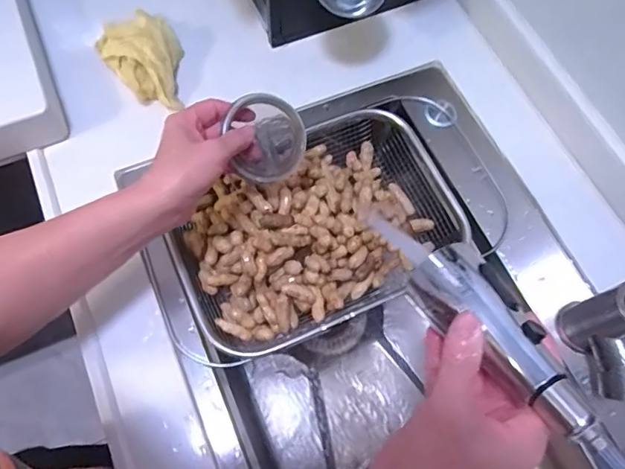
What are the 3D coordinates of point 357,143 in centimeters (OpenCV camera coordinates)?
(5.4, -11.0, 58.8)

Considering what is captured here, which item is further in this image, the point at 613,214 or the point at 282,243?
the point at 613,214

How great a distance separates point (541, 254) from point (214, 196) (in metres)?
0.356

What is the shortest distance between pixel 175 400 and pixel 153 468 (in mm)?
59

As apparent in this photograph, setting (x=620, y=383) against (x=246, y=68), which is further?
(x=246, y=68)

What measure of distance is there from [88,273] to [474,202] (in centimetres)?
38.4

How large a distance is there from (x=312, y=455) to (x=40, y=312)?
396 mm

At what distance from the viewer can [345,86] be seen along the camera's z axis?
1.873 ft

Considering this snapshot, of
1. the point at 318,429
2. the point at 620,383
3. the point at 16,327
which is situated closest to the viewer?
the point at 16,327

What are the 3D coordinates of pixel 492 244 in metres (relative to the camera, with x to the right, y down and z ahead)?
(0.189, 0.011, 0.514)

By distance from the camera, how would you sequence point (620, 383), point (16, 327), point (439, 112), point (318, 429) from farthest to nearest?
point (318, 429) > point (439, 112) > point (620, 383) > point (16, 327)

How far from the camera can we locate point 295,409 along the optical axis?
628 mm

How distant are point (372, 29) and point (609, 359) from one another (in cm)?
44.2

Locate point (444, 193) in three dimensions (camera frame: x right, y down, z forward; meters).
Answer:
(0.147, -0.046, 0.546)

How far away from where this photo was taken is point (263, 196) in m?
0.504

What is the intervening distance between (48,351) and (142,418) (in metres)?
0.920

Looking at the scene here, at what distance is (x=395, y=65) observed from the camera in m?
0.586

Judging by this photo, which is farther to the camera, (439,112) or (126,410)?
(439,112)

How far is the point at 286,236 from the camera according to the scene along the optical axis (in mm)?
486

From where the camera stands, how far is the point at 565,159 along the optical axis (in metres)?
0.612

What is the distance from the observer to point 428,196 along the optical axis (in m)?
0.556

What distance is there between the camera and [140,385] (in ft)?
1.454

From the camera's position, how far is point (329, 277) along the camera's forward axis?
51.2 centimetres
